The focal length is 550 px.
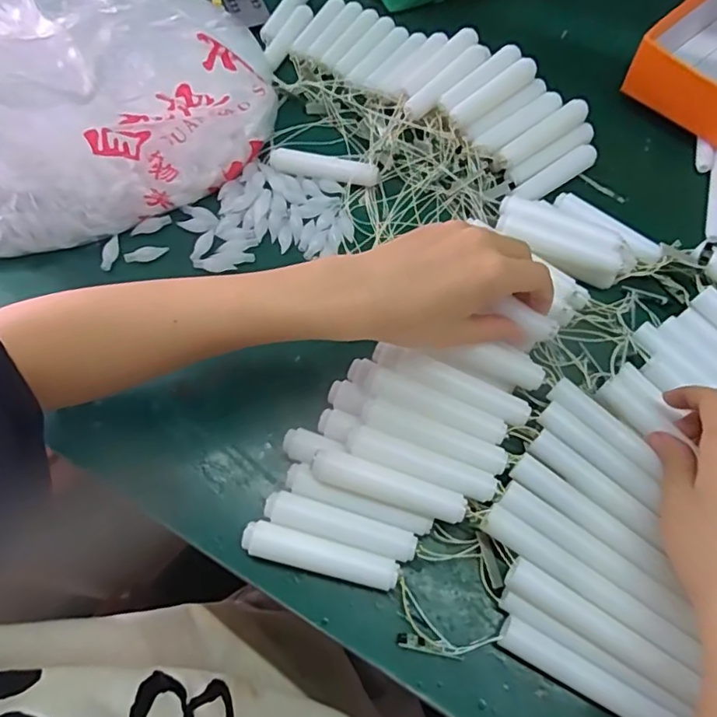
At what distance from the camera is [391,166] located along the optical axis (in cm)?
46.2

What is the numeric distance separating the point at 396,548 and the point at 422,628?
44mm

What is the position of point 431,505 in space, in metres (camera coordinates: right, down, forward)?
(0.042, 0.083, 0.313)

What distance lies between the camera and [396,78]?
19.07 inches

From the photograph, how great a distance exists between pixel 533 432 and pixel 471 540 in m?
0.07

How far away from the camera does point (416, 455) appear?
32.4 centimetres

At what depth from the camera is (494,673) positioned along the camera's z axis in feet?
0.96

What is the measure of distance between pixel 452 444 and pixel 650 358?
5.96 inches

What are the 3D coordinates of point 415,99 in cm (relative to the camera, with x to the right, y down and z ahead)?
(4.7, -21.3, 45.7)

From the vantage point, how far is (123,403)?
15.00 inches

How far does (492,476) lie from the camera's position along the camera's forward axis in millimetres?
319

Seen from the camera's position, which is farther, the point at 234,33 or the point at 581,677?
the point at 234,33

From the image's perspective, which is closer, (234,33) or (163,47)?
(163,47)

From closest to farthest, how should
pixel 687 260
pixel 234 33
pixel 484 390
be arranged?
1. pixel 484 390
2. pixel 687 260
3. pixel 234 33

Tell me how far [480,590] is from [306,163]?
1.161ft

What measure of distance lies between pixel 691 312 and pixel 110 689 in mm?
414

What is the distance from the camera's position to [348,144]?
0.50 metres

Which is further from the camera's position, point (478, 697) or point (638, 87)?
point (638, 87)

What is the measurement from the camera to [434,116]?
0.46 metres

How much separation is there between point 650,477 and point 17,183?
1.610ft

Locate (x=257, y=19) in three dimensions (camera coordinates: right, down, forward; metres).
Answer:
(-0.107, -0.361, 0.589)

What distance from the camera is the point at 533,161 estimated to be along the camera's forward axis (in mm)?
450

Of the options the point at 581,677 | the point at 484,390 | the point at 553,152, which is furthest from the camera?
the point at 553,152
